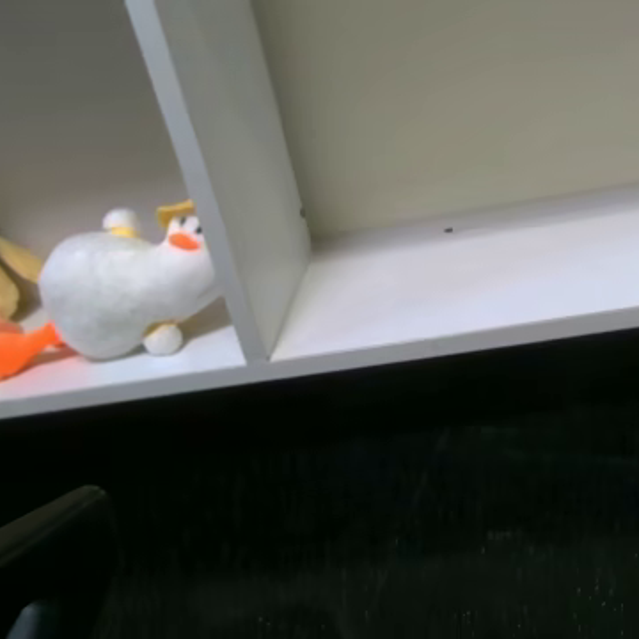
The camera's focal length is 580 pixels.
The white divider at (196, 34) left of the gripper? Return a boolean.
True
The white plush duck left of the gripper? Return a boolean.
True
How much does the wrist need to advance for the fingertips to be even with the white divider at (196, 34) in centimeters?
24.3 centimeters.
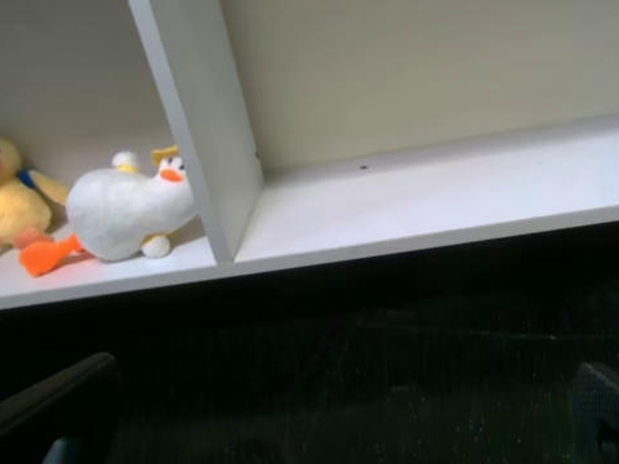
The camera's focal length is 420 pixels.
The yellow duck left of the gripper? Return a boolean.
True
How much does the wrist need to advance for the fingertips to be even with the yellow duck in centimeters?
30.2 centimeters.
